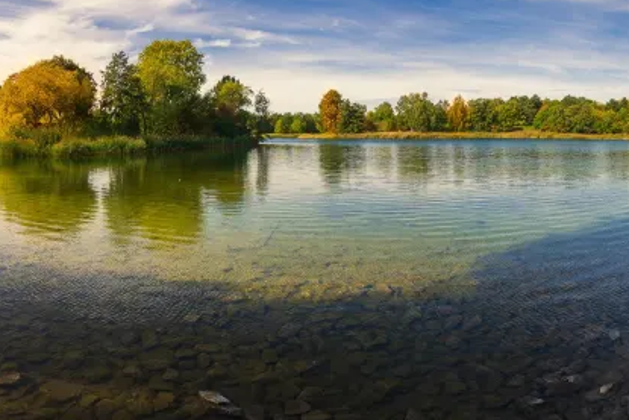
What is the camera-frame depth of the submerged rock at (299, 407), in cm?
556.2
